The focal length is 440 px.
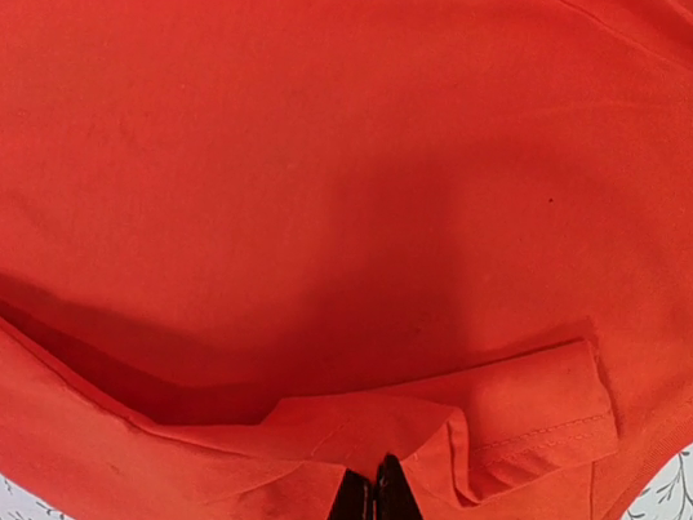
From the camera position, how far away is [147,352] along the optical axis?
0.145m

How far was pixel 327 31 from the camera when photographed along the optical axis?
118mm

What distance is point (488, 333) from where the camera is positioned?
0.134 metres

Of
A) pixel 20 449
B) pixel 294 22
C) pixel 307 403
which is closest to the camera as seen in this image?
pixel 294 22

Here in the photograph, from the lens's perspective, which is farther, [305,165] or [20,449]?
[20,449]

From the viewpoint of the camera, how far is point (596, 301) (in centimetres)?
12.9

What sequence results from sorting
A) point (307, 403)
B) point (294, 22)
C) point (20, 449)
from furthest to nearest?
point (20, 449)
point (307, 403)
point (294, 22)

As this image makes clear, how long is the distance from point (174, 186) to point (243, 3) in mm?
62

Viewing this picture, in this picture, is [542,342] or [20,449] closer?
[542,342]

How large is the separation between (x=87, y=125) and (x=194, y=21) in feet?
0.169

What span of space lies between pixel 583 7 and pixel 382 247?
10.0cm

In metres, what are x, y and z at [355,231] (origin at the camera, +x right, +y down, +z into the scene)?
(0.003, -0.008, 0.131)

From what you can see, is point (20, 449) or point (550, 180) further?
point (20, 449)

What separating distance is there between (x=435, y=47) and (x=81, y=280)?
0.471ft

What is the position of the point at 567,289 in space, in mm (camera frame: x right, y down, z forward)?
(70, 10, 129)

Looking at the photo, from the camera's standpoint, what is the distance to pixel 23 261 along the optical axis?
142 millimetres

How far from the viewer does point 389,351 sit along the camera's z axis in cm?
13.8

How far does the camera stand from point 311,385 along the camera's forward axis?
0.143 meters

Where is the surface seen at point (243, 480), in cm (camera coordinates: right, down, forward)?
(-3.8, 8.1, 14.5)

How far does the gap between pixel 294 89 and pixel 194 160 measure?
0.038 metres

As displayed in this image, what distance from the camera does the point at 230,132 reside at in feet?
0.418

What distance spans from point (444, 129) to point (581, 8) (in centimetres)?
6.1

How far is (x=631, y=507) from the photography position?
153mm
